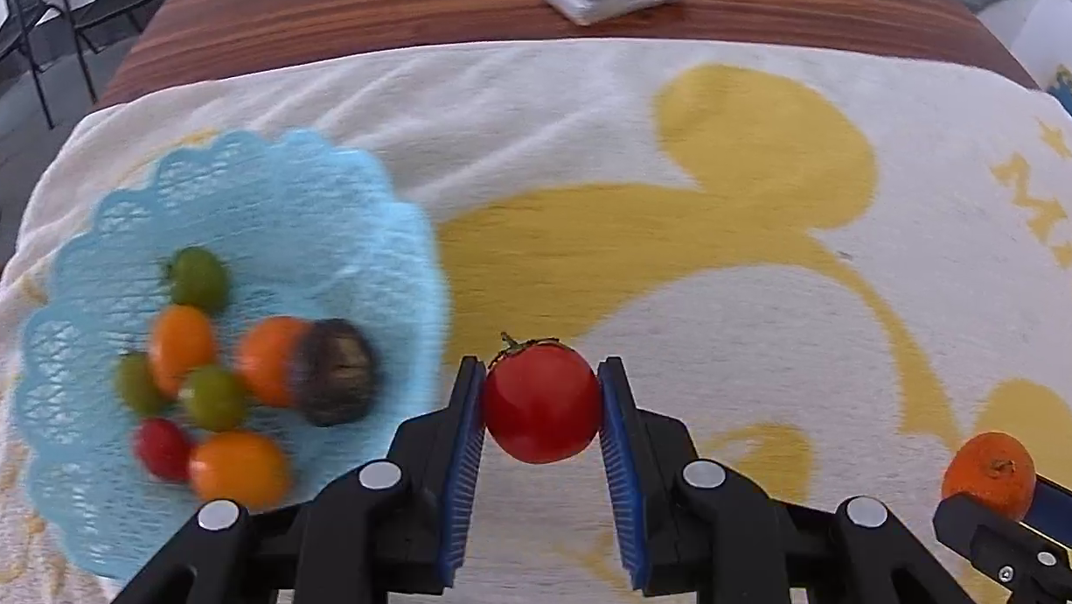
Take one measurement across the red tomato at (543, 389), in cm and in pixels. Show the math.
Real size ≈ 2.7 cm
Edge pixels: (537, 463), (548, 340)
Apparent size = √((548 - 537)² + (463 - 340)²) = 123 px
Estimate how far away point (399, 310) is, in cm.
20.8
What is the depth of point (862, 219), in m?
0.27
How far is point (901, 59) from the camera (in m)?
0.38
